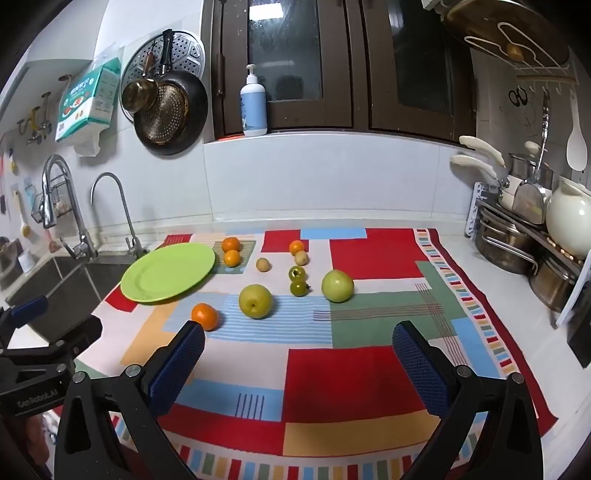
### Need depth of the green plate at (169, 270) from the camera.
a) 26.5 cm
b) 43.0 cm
b) 43.0 cm

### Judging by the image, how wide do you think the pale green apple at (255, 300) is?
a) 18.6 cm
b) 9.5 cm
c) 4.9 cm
c) 4.9 cm

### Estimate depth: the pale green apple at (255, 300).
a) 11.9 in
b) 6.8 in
a) 11.9 in

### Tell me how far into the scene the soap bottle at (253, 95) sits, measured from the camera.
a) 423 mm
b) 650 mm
a) 423 mm

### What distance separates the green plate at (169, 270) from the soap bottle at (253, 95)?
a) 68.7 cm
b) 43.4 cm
b) 43.4 cm

